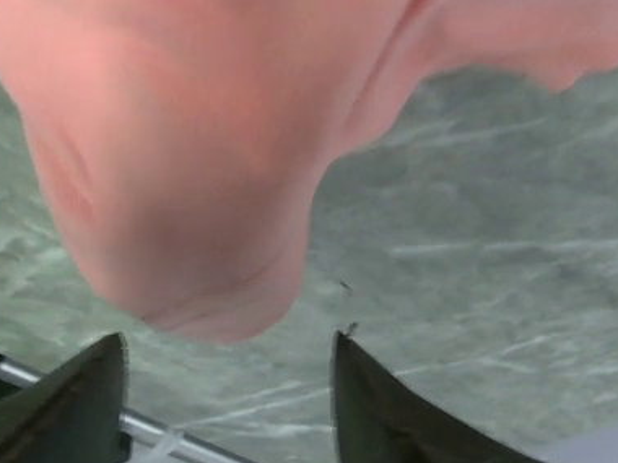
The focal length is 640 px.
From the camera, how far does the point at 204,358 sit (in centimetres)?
23.9

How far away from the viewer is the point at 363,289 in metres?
0.21

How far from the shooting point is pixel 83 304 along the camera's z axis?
0.21 metres

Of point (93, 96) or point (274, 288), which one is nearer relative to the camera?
point (93, 96)

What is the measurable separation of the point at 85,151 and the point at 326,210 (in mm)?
83

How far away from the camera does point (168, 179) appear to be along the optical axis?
0.366ft

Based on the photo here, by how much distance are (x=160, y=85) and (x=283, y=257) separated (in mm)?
40

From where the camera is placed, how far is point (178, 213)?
114mm

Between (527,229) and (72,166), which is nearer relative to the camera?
(72,166)

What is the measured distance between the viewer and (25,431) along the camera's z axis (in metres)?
0.08

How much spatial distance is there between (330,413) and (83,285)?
0.14 m

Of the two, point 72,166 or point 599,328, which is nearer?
point 72,166

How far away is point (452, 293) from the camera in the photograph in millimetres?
220

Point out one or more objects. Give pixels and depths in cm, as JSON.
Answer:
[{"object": "pink cloth", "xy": [204, 77], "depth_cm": 10.8}]

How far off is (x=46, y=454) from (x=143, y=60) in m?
0.07

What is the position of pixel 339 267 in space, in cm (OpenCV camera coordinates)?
(0.9, 1.1, 20.4)

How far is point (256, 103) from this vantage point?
4.22 inches

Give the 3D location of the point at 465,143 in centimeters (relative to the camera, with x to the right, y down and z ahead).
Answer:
(4.0, -2.2, 17.0)
